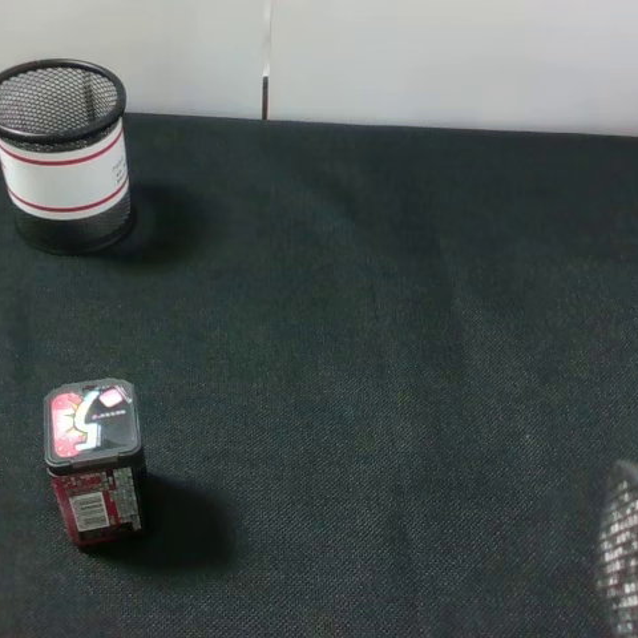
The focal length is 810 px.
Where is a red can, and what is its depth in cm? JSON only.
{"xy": [93, 448], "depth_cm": 35.1}
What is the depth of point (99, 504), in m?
0.37
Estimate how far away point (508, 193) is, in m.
0.61
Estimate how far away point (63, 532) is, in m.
0.41
